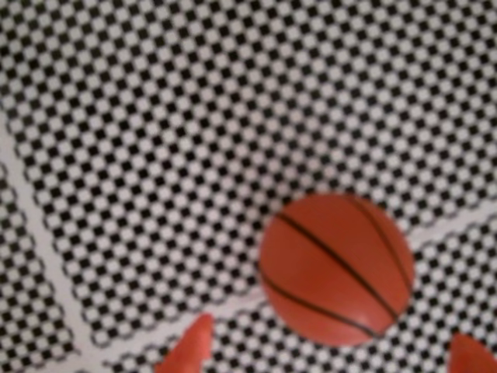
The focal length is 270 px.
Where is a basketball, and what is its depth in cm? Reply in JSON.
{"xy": [337, 263], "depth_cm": 9.6}
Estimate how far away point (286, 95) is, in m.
0.149
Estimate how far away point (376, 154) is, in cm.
15.2
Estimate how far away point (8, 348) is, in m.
0.152
